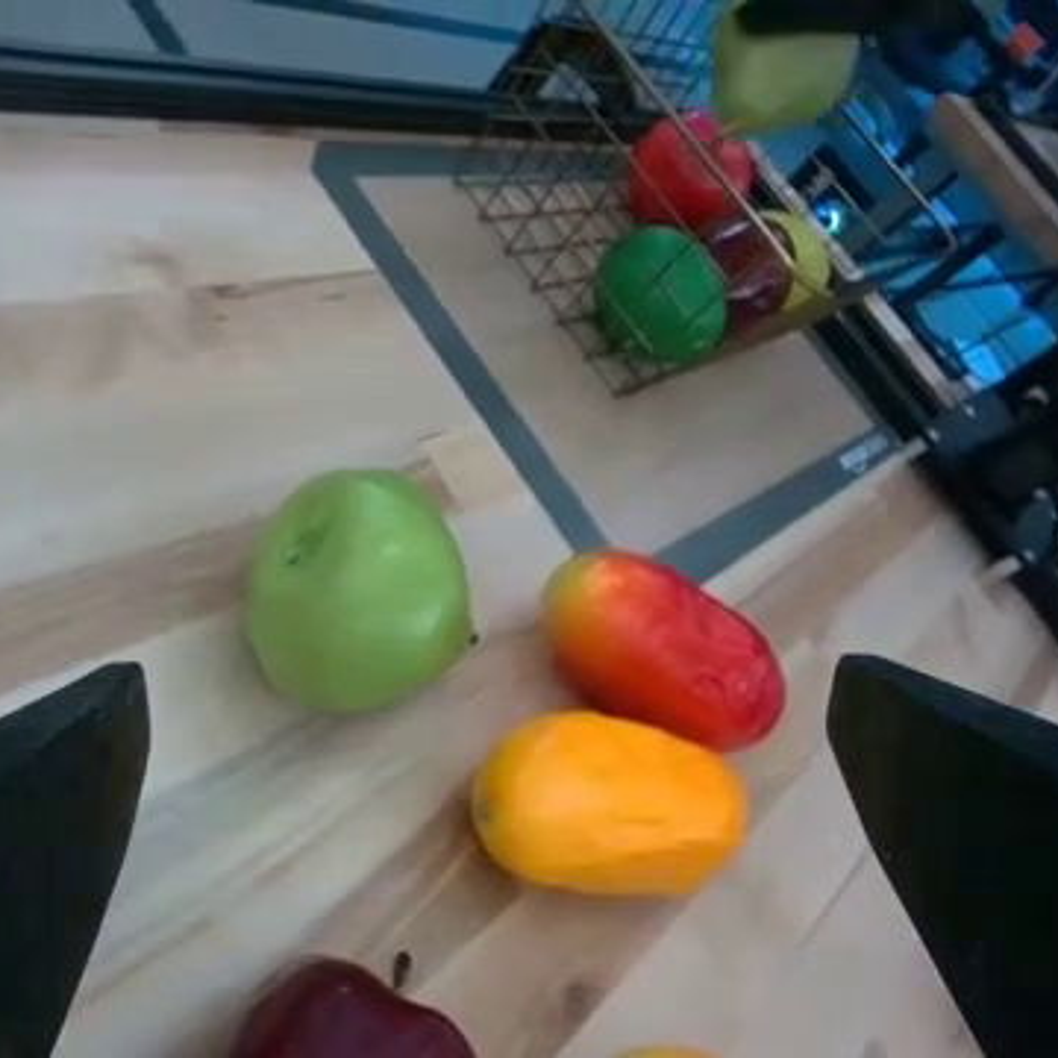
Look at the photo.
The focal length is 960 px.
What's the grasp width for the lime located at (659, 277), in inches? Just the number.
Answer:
2.7
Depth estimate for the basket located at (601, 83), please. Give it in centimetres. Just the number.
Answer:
69.6
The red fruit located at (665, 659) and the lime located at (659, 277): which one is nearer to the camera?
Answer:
red fruit
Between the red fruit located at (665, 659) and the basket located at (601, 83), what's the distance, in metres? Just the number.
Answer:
0.513
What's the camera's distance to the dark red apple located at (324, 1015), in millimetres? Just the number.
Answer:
216
